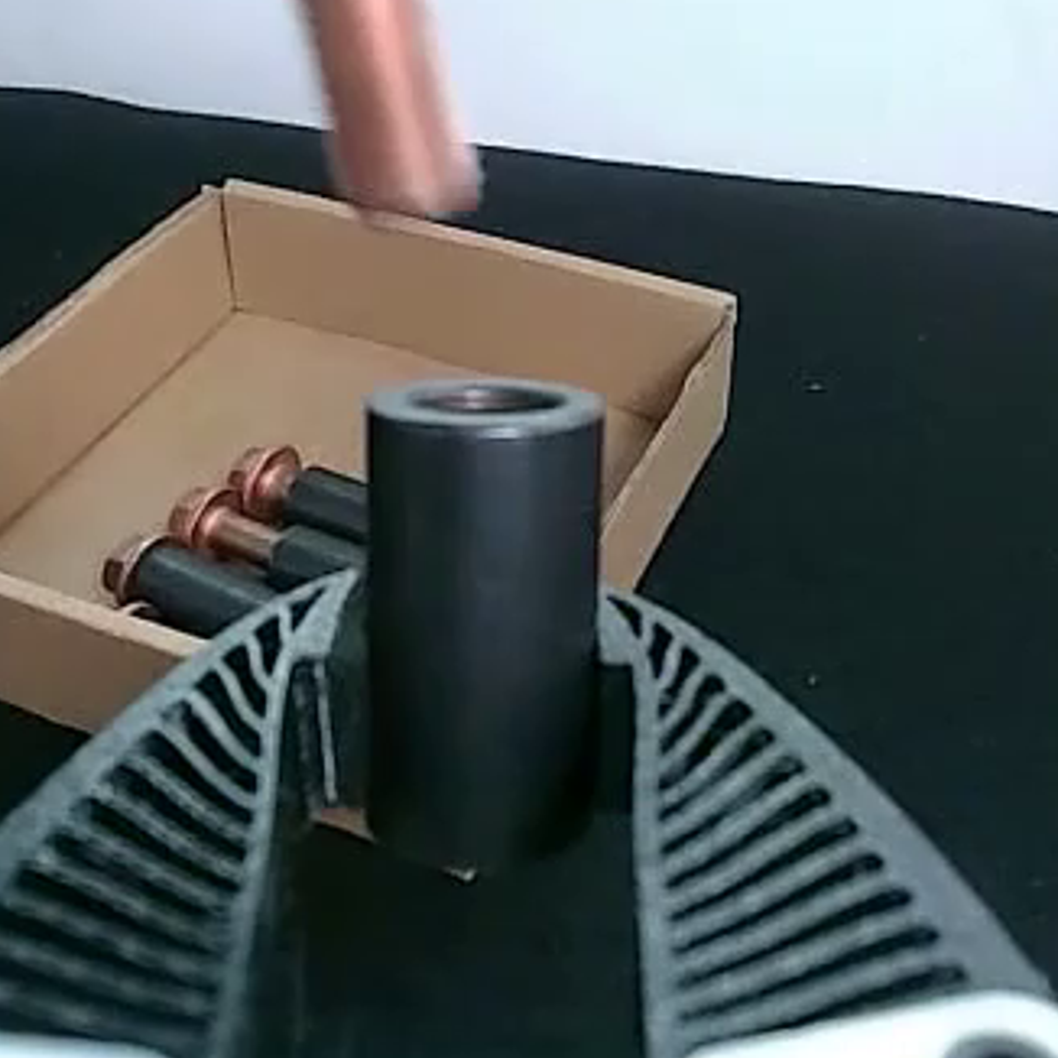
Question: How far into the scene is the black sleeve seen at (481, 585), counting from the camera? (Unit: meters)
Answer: Depth: 0.117 m.

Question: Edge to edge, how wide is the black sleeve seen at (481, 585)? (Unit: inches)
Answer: Best guess: 0.7 in.

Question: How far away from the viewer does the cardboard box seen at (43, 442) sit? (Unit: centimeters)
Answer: About 36.9 cm.

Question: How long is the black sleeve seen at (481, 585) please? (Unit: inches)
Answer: 1.6 in.

